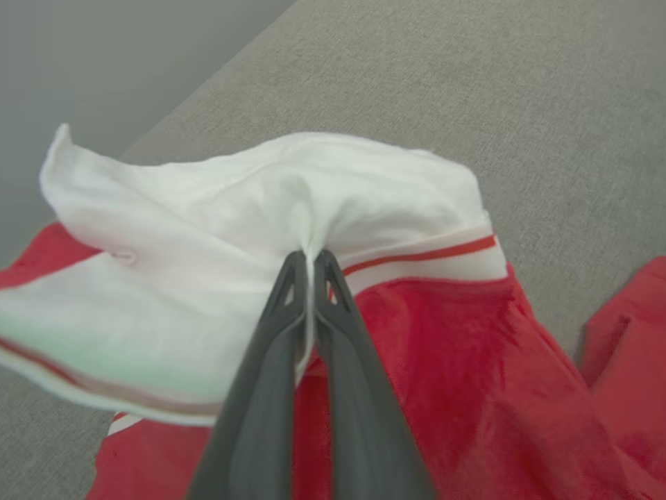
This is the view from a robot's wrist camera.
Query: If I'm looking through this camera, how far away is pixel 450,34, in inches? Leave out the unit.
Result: 13
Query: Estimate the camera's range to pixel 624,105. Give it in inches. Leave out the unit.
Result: 11
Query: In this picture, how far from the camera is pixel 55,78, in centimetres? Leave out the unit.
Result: 36
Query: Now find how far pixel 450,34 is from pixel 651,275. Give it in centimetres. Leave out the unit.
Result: 25
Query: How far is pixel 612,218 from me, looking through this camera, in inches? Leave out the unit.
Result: 10
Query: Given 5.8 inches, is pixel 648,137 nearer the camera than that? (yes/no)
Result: no
